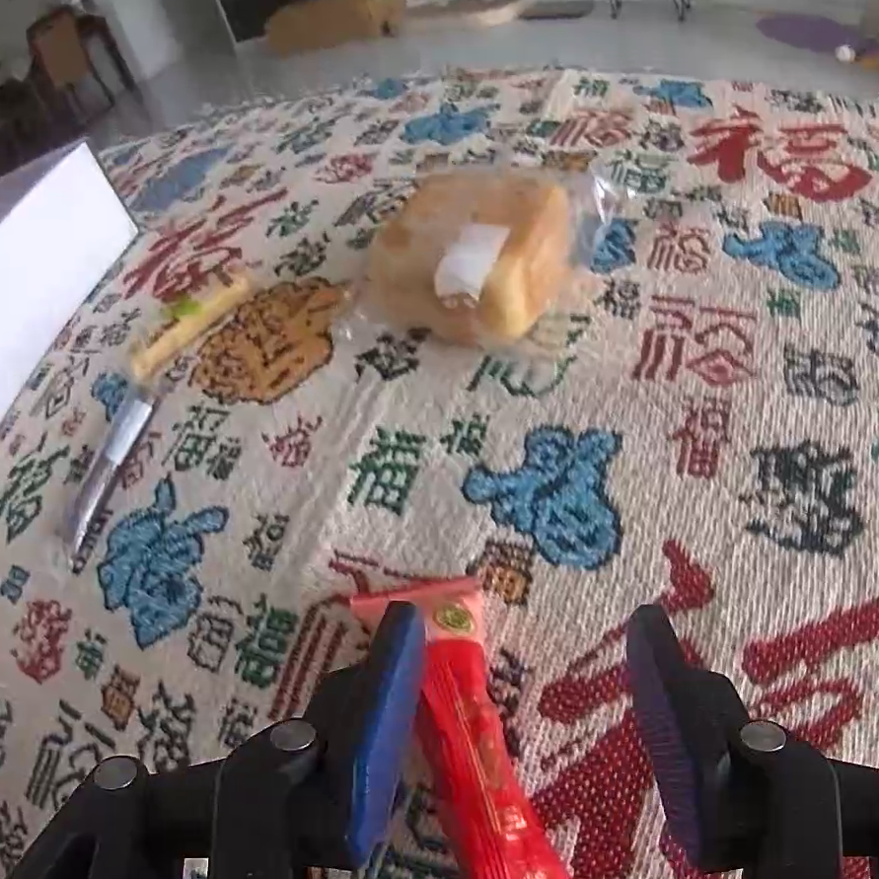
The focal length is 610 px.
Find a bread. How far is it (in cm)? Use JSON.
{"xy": [473, 258], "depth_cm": 22.1}
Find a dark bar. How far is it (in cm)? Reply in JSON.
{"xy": [108, 472], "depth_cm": 24.8}
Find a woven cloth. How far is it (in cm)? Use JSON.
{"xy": [872, 402], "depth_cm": 21.6}
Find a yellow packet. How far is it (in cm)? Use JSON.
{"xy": [192, 322], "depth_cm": 29.7}
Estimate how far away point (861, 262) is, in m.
0.26
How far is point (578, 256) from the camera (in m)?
0.26
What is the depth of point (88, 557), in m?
0.24
